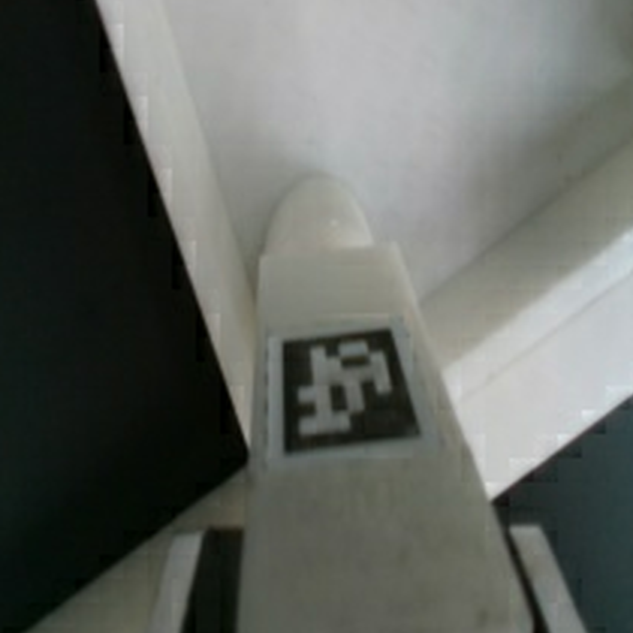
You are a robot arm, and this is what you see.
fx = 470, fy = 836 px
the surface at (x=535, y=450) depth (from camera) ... 13 centimeters.
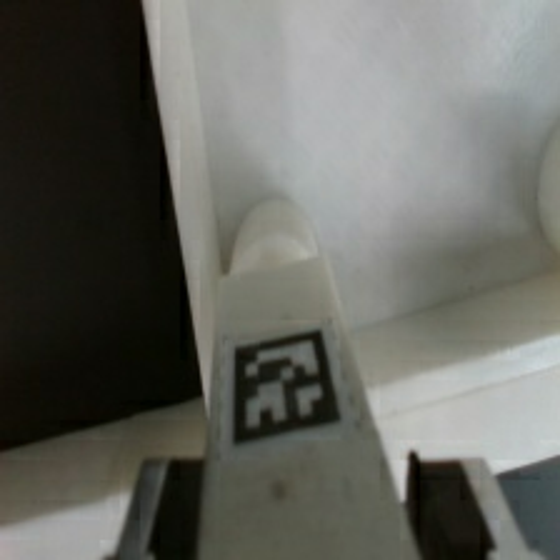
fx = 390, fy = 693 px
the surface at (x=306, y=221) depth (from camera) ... 14 centimeters.
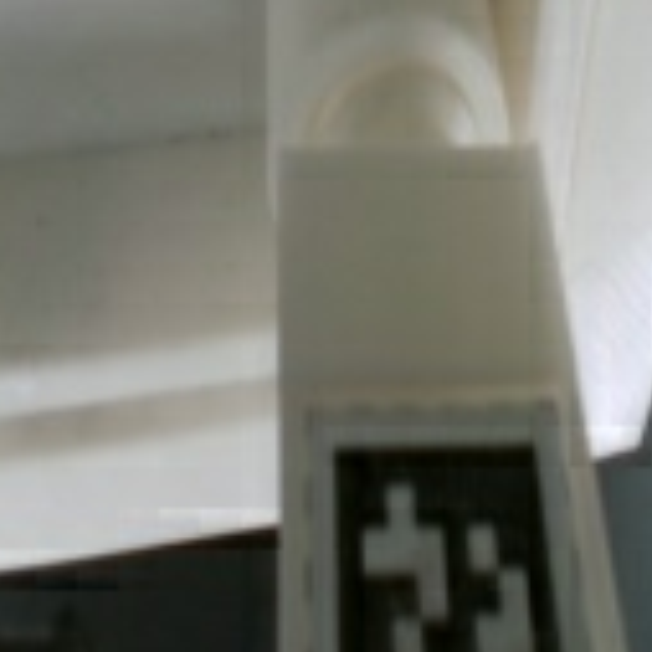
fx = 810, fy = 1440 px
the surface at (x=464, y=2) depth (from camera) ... 11 centimeters.
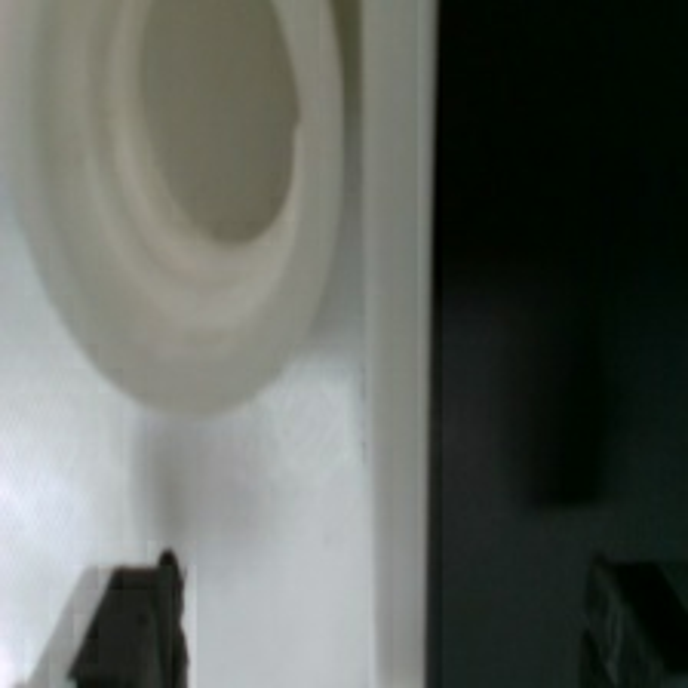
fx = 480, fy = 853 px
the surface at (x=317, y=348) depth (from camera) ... 9 centimeters.
